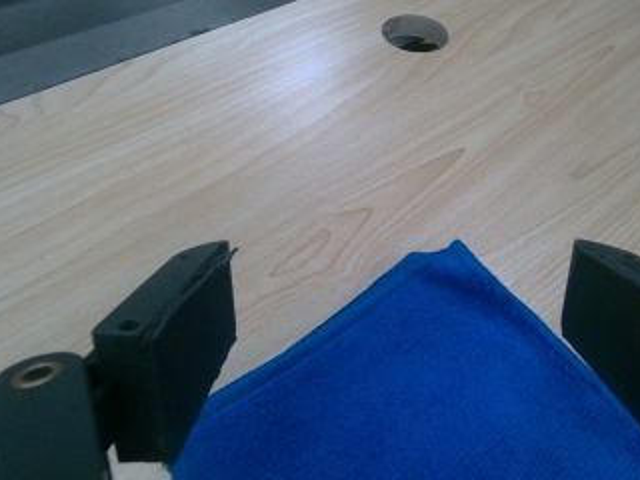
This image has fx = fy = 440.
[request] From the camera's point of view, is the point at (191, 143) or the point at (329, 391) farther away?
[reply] the point at (191, 143)
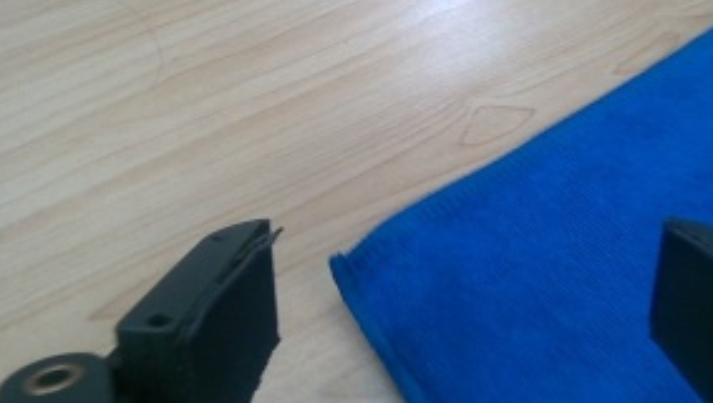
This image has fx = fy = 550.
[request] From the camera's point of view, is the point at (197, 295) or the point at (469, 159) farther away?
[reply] the point at (469, 159)
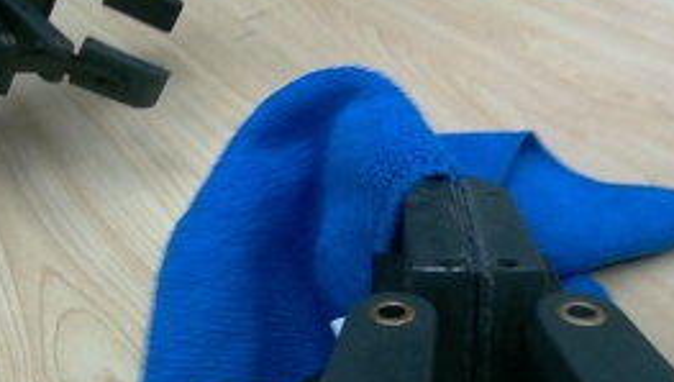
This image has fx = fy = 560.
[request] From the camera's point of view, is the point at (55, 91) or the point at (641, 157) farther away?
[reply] the point at (55, 91)
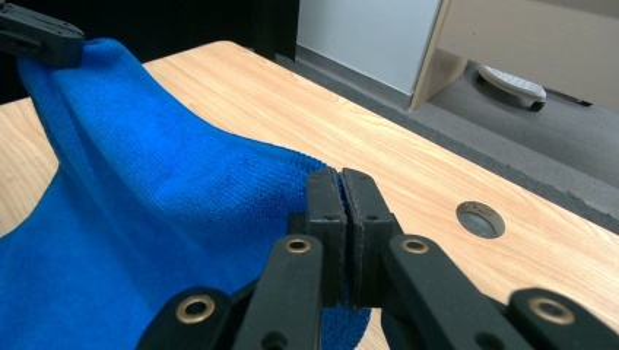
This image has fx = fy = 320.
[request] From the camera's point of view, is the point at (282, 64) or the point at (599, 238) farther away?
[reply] the point at (282, 64)
